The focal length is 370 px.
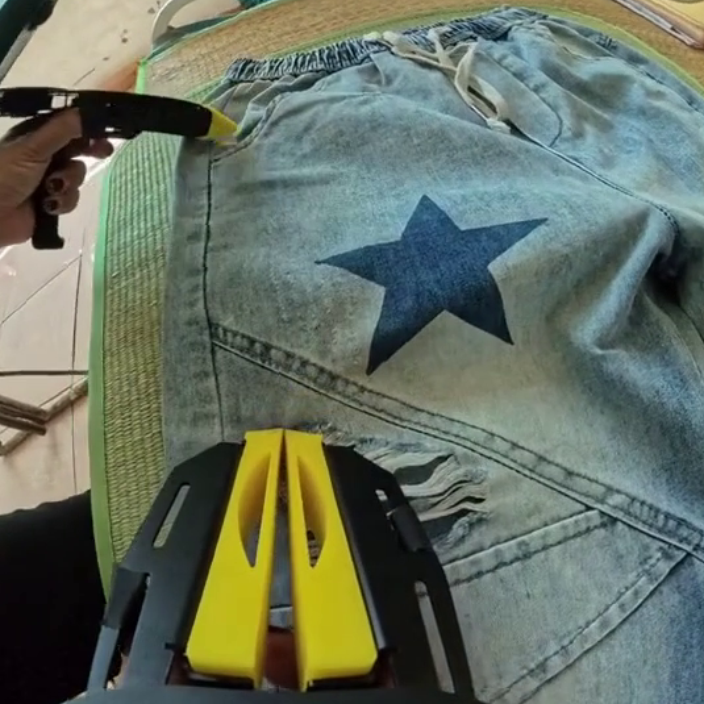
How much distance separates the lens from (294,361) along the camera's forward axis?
7.58 inches

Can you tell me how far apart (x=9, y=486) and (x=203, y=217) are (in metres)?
1.386

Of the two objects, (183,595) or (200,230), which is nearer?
(183,595)

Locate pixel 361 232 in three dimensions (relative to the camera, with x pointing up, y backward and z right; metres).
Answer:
(0.071, -0.219, 0.007)

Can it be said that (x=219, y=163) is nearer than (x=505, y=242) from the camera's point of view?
No

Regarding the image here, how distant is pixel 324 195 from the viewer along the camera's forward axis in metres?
0.240

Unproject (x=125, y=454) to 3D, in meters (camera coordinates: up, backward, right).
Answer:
(-0.058, -0.190, -0.137)

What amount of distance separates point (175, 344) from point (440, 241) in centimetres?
16.7

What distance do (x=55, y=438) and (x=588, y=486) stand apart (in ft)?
4.293

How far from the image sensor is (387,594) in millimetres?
64

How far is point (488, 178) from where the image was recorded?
21.6 centimetres

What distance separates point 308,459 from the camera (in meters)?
0.101

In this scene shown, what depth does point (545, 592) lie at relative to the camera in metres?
0.130

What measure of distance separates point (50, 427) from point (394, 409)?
1270 mm

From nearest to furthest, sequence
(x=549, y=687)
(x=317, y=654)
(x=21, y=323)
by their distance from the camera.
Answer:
(x=317, y=654)
(x=549, y=687)
(x=21, y=323)

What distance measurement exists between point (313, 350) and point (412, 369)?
0.051 m

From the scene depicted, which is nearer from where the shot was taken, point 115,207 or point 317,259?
point 317,259

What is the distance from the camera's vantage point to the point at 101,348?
0.776ft

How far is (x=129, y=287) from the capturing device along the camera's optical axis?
0.257m

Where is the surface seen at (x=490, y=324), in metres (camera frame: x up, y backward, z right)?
(0.015, -0.181, 0.068)

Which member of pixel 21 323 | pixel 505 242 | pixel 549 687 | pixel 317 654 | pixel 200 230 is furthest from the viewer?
pixel 21 323

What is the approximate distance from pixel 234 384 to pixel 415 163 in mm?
182

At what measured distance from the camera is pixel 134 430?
198mm
